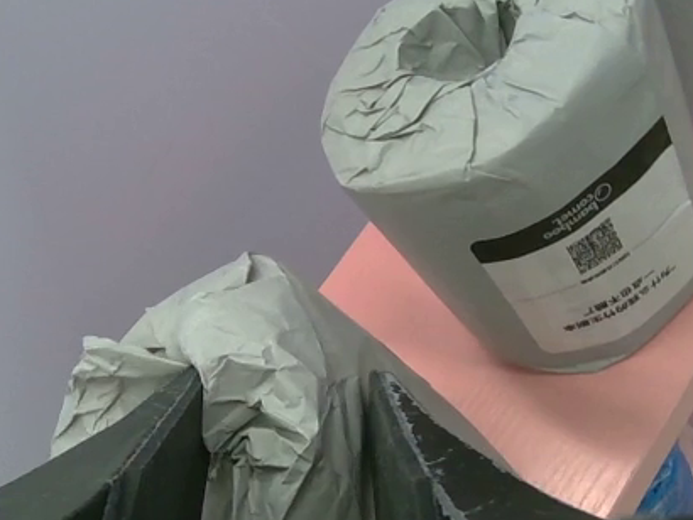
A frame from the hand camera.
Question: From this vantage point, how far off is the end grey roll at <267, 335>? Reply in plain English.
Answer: The end grey roll at <267, 335> appears at a camera distance of 4.7 inches.

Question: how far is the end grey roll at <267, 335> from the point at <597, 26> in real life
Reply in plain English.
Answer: The distance of the point at <597, 26> from the end grey roll at <267, 335> is about 4.5 inches.

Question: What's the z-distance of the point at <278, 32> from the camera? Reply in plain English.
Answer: The z-distance from the camera to the point at <278, 32> is 15.7 inches.

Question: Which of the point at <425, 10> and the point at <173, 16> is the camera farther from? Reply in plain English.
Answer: Of the point at <425, 10> and the point at <173, 16>, the one sitting further away is the point at <173, 16>.

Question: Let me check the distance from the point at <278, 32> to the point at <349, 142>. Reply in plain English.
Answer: The point at <278, 32> and the point at <349, 142> are 9.1 inches apart.

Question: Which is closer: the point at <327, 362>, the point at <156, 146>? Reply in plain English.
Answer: In the comparison between the point at <327, 362> and the point at <156, 146>, the closer to the camera is the point at <327, 362>.

